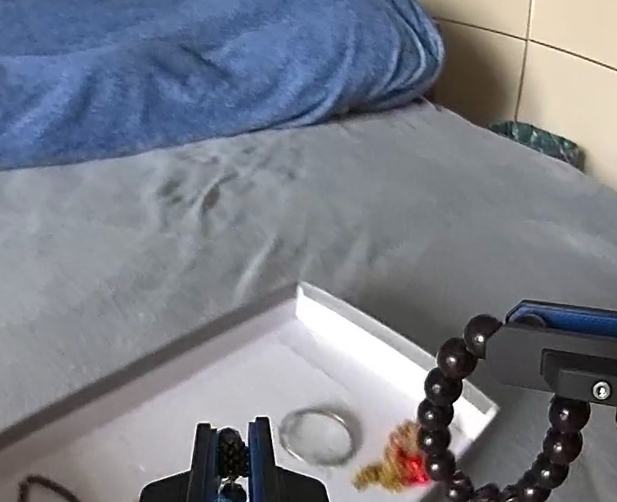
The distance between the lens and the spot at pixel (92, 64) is 79.8 cm.
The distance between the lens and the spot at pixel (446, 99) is 174.7 cm.
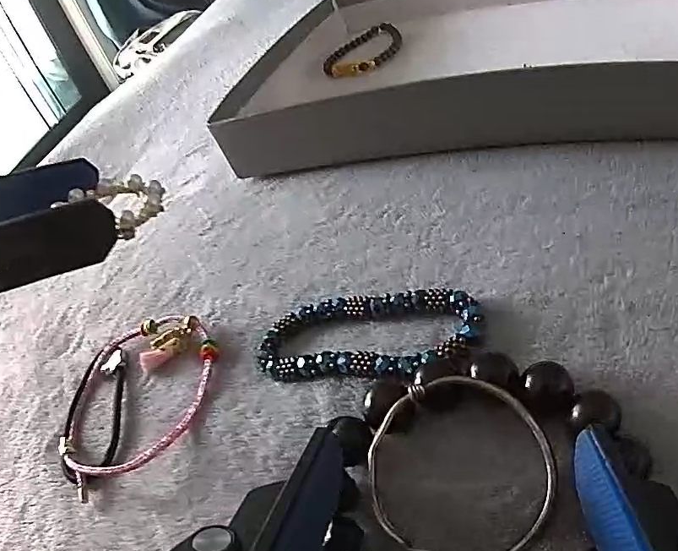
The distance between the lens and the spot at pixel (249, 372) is 17.6 cm.
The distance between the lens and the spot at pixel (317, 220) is 21.9 cm.
